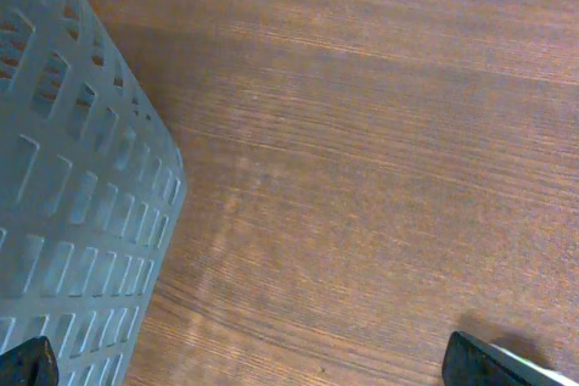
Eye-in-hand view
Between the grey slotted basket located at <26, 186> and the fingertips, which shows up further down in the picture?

the fingertips

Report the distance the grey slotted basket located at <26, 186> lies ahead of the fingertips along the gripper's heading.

about 7.8 centimeters

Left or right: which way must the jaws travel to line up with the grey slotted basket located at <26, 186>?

left

